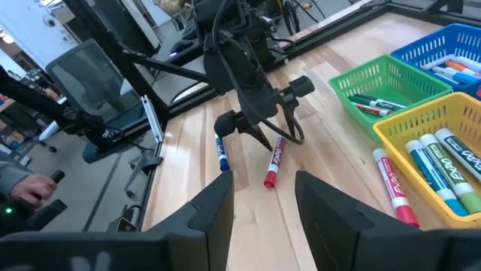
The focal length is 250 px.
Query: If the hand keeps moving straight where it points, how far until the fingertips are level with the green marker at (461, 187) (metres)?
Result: ~0.127 metres
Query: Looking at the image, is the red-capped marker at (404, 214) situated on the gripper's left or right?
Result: right
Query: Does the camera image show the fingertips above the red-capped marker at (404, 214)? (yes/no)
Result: yes
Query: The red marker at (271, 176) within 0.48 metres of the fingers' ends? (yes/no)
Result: yes
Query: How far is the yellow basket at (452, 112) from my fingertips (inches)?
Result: ~13.2 inches
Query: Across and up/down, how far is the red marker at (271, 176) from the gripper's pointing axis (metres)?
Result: right by 0.038 metres / down by 0.144 metres
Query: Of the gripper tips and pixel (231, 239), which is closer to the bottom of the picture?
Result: pixel (231, 239)
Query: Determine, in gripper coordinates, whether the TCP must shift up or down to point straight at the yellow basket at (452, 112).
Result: down
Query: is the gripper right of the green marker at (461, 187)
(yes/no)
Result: no
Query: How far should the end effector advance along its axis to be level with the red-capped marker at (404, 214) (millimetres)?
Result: ~127 millimetres
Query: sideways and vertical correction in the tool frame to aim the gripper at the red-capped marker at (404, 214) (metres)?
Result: right by 0.172 metres / down by 0.120 metres
